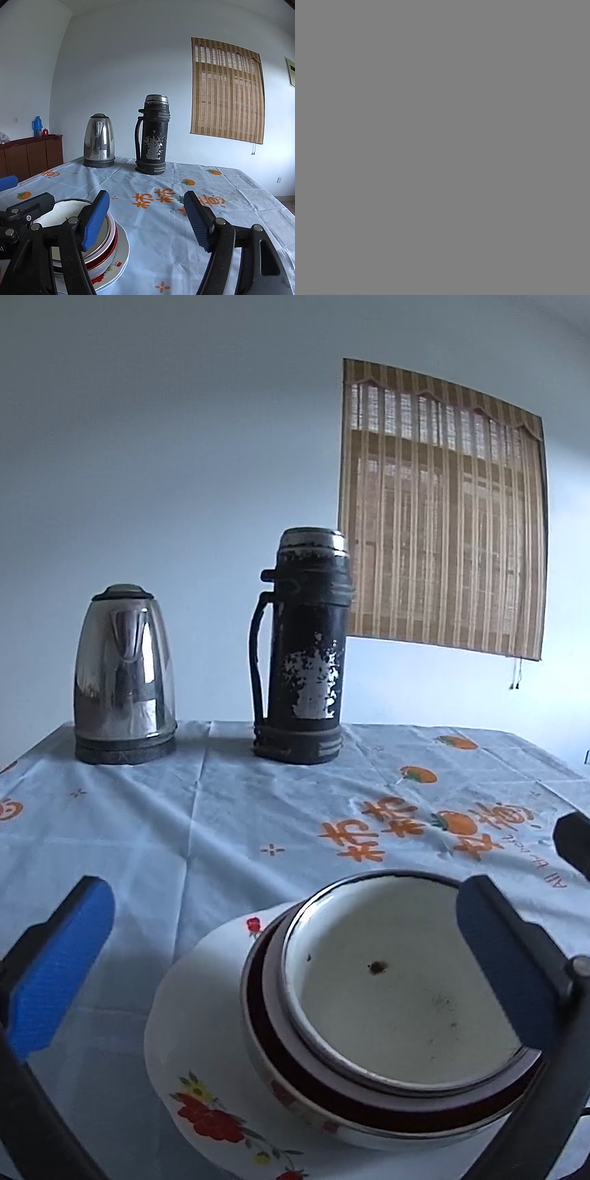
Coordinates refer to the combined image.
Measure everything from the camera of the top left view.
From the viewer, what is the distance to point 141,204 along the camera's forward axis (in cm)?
34.4

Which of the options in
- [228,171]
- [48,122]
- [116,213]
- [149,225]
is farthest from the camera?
[48,122]

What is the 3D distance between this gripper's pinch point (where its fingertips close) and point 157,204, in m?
0.25

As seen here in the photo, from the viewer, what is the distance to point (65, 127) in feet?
7.10

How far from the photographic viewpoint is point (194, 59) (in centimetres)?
162.0

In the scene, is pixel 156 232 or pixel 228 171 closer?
pixel 156 232

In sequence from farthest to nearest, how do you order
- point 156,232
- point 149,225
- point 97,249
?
point 149,225 → point 156,232 → point 97,249

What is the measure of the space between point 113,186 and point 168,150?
4.864 feet

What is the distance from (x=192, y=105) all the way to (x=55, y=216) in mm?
1884

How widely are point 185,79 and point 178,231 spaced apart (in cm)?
185.6

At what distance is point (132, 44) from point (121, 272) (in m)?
2.39

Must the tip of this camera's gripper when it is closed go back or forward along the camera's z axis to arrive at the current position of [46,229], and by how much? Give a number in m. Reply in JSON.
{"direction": "back", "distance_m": 0.063}

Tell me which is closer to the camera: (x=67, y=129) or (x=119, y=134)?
(x=119, y=134)

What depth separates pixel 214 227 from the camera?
69 millimetres

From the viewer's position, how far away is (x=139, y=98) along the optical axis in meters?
1.83

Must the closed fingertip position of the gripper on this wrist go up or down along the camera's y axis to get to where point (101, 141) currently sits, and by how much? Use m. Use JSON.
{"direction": "up", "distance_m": 0.075}

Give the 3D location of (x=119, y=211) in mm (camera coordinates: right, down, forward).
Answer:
(-66, 152, 304)

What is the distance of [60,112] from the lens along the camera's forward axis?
7.059 ft

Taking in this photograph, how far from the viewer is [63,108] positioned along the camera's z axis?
2.13m

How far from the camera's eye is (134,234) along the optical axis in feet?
0.76

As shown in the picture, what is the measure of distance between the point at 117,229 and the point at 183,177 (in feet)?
1.38

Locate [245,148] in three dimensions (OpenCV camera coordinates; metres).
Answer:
(1.395, -0.002, 1.629)

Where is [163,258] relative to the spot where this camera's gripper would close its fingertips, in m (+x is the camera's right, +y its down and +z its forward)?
(0.028, 0.137, 0.048)

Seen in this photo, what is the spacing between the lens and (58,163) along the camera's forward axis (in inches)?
84.90

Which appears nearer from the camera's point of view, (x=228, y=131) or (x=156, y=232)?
(x=156, y=232)

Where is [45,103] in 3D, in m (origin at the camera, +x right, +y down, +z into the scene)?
(-1.971, -0.907, 2.104)

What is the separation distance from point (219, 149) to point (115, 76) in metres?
1.81
